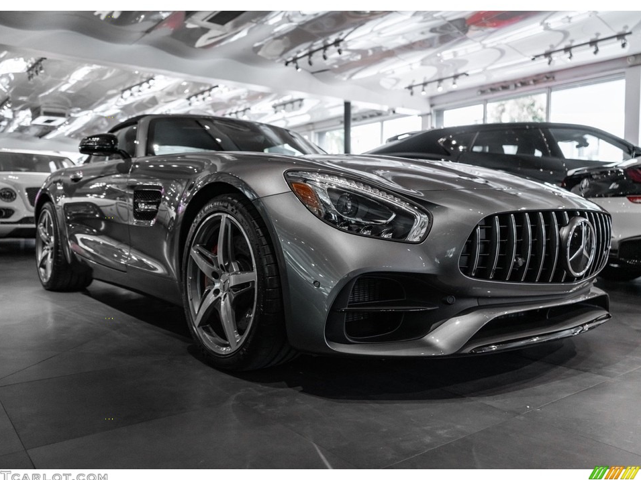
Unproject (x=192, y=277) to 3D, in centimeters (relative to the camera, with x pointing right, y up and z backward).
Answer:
(-54, -16, -243)

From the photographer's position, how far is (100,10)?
30.2 ft

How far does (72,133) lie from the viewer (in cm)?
2322

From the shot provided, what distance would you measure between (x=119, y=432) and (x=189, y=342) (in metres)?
1.05

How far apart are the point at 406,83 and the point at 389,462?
14.4 metres

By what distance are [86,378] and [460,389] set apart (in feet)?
4.62

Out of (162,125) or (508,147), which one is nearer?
(162,125)

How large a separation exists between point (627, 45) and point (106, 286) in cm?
1092

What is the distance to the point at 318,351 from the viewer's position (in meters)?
1.93

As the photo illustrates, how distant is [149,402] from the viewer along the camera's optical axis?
1.97m

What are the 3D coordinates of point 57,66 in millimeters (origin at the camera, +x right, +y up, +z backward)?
(-5847, 3856, -12912)

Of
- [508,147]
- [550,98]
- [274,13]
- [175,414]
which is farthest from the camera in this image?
[550,98]

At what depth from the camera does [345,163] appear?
2347mm

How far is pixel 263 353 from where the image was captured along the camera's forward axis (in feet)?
6.95

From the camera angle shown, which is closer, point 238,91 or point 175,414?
point 175,414

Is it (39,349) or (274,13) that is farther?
(274,13)

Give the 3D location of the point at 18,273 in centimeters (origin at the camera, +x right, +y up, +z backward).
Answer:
(-274, -31, -527)

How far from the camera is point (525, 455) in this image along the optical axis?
5.14ft

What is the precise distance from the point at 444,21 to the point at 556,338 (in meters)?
8.51

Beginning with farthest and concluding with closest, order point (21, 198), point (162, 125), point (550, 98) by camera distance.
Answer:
1. point (550, 98)
2. point (21, 198)
3. point (162, 125)

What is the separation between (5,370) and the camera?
2337 millimetres

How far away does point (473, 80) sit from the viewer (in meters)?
14.6

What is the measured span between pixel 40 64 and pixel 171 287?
1194 centimetres
